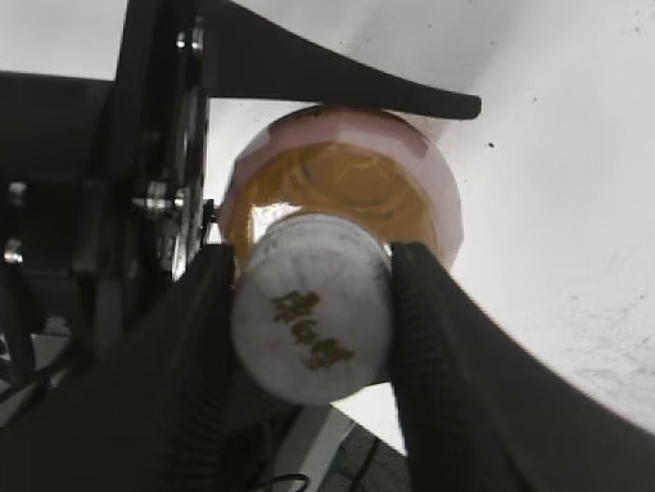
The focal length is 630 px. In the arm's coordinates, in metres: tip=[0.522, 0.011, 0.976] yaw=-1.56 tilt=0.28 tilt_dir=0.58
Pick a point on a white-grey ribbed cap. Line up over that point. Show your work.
White-grey ribbed cap: at (312, 319)
Going straight down, the gripper lands at: (315, 292)
Gap right in the image ~ 0.002 m
Gap up in the image ~ 0.002 m
Image right, in the arm's axes = (cos(yaw), sin(yaw)) = (cos(-1.56), sin(-1.56)) = (0.011, -1.000)
Image up, in the arm's axes = (-sin(yaw), cos(yaw)) = (1.000, 0.011)
Move = gap right * image right + gap up * image up = 0.002 * (0.011, -1.000) + 0.002 * (1.000, 0.011) = (0.002, -0.002) m
New position = tip + move = (0.522, 0.011) + (0.002, -0.002) = (0.524, 0.009) m
Distance to move = sqrt(0.002**2 + (-0.002)**2) = 0.003 m
Lined up before moving (within 0.02 m)? 0.003 < 0.02, so yes
